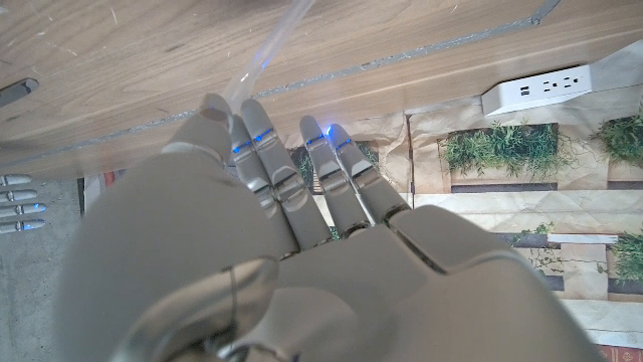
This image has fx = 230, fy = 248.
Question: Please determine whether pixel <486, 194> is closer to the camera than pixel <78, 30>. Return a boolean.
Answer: False

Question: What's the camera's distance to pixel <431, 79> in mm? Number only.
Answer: 369

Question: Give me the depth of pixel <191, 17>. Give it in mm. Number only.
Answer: 176

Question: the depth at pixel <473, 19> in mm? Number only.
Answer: 227

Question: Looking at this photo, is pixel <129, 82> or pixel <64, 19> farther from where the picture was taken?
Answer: pixel <129, 82>

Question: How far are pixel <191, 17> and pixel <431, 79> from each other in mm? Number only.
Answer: 347

